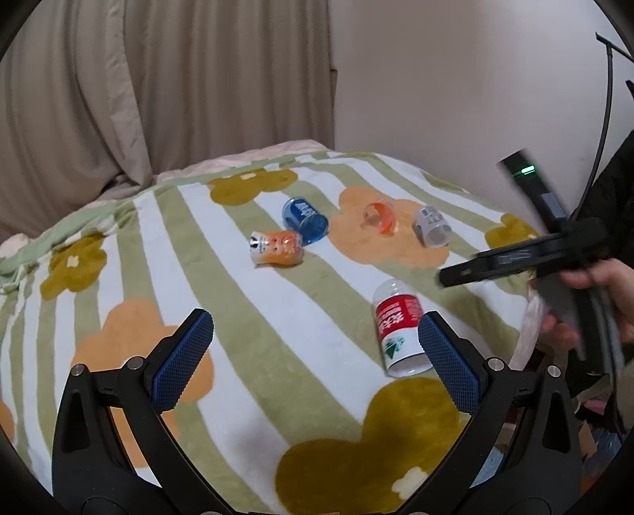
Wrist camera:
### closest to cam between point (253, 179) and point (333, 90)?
Point (253, 179)

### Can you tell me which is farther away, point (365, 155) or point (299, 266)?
Point (365, 155)

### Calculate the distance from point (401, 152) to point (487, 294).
Around 77.1 cm

